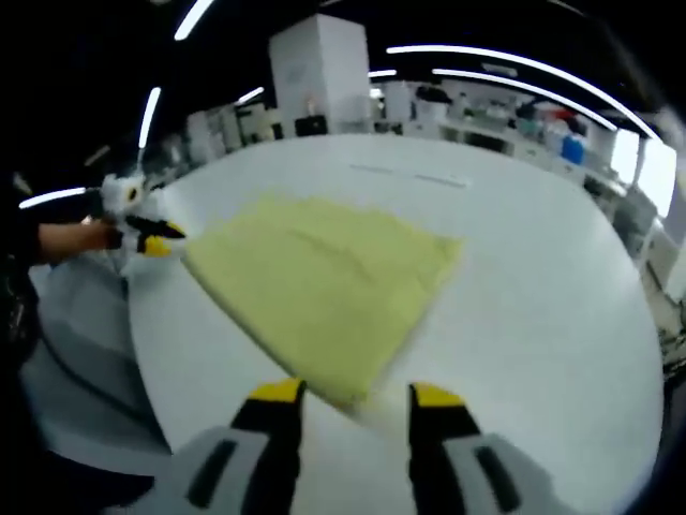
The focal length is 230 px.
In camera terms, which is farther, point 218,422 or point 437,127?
point 437,127

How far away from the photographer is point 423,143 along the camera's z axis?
776 millimetres

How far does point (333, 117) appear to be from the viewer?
231.0 cm

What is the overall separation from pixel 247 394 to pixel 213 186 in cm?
75.7

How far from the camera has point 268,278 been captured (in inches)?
9.16

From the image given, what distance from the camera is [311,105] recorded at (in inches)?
85.36

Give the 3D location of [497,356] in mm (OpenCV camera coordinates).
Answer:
(113, 60, 140)

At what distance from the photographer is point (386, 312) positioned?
186 millimetres

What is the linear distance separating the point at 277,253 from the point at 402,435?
0.234 m

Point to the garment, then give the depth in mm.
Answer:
(322, 284), 217 mm

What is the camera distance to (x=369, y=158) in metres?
0.589

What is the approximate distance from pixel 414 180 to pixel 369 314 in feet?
1.146

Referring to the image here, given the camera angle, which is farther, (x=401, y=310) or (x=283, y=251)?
(x=283, y=251)

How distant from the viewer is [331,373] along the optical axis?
149mm

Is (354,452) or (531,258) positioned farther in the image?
(531,258)

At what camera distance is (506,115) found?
3453 mm

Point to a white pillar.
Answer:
(322,75)

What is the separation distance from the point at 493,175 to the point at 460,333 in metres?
0.518

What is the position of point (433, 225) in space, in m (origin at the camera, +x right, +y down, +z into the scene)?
(0.108, -0.070, 0.281)
